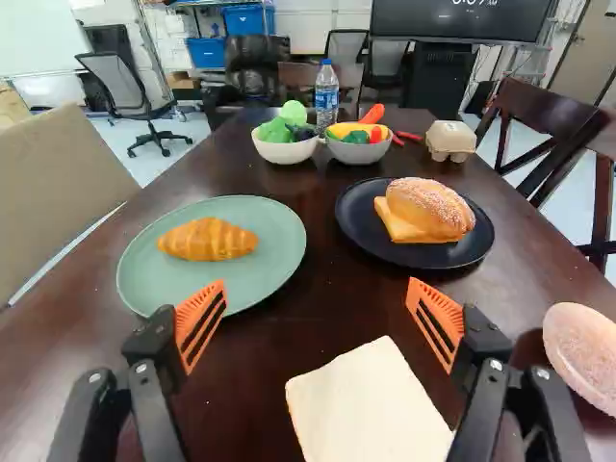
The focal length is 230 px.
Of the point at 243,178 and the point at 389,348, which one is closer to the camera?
the point at 389,348

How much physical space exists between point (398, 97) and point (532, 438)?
12.051 feet

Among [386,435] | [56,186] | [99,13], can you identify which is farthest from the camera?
[99,13]

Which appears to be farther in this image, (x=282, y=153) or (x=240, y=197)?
(x=282, y=153)

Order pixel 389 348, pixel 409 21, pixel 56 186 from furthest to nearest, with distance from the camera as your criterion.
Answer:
pixel 409 21
pixel 56 186
pixel 389 348

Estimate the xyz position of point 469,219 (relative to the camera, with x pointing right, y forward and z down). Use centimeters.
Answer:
(20.4, 30.9, -2.8)

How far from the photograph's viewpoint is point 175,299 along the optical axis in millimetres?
278

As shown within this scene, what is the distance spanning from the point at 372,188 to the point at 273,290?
12.00 inches

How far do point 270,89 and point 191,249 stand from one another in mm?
2675

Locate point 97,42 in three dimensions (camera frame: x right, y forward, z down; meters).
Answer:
(-3.145, 3.091, -2.821)

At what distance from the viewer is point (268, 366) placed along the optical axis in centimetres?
22.8

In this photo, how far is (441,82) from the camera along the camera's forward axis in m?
2.56

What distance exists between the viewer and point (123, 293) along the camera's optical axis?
27.0cm

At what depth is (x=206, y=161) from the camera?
1.946 ft

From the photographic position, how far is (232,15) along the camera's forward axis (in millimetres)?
2252

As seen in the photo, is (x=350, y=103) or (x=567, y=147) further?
(x=350, y=103)

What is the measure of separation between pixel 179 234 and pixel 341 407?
286 mm

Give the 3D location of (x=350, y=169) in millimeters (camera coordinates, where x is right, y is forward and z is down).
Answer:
(79, 556, -171)

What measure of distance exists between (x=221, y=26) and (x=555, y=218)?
13.477ft

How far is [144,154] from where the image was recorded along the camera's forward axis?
2.57 metres

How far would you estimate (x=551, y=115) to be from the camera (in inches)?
20.75

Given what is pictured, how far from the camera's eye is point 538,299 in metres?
0.28

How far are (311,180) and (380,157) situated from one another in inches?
7.28
